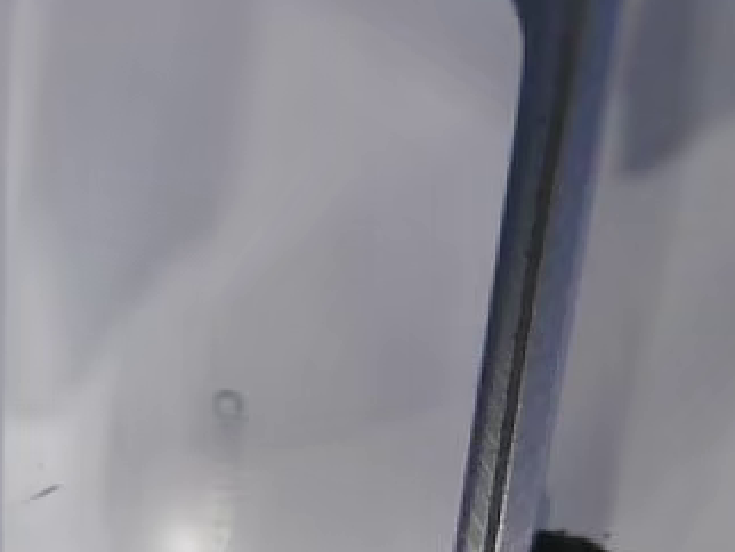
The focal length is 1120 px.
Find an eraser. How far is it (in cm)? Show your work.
Location: (252, 372)
Opposite edges: (6, 346), (473, 400)
Size in the image = √((473 − 6)² + (400 − 346)²) = 470 px
Real size ≈ 6.0 cm
Depth = focal length × real size ÷ size in the image = 1120 × 6.0 ÷ 470 = 14.3 cm
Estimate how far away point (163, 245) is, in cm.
13.8
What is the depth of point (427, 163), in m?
0.133
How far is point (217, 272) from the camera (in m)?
0.138
